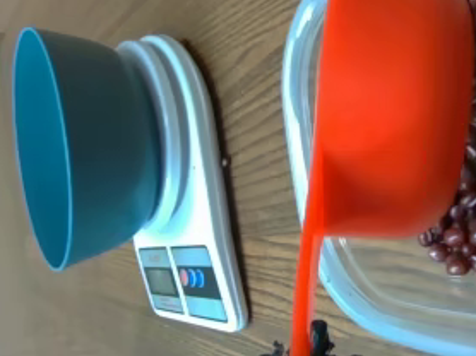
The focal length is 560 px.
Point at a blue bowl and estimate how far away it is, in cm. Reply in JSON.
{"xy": [81, 101], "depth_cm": 32.4}
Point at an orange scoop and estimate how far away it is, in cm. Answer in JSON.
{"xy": [398, 47], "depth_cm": 10.6}
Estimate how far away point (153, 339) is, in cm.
54.1
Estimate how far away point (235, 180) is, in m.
0.376
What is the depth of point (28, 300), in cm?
105.7
